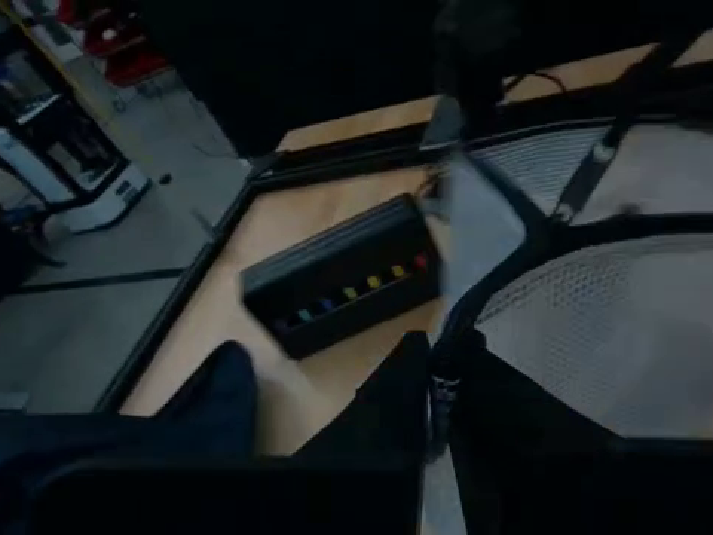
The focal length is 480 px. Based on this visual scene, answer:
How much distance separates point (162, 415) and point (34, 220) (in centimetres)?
382.6

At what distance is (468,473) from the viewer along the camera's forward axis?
0.079 meters

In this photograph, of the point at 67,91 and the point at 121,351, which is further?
the point at 67,91

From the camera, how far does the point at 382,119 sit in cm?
76.2

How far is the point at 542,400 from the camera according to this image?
6.9 cm

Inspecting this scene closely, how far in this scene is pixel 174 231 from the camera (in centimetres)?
303.3

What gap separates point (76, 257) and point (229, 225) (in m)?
3.163

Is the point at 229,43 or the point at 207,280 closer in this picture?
the point at 207,280

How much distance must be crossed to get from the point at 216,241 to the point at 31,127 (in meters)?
3.154

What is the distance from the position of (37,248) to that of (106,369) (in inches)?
69.71

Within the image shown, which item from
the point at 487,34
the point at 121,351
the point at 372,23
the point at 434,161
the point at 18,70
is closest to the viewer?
the point at 487,34

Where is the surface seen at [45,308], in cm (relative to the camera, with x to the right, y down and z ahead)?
(-190.3, 25.1, 302.4)

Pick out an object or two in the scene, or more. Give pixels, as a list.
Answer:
- mesh (646, 342)

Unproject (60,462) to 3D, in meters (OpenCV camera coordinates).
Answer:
(-0.196, 0.130, 0.326)

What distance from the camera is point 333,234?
426 millimetres

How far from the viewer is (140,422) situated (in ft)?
1.259

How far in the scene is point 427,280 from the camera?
44.7cm

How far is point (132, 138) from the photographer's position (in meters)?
4.054
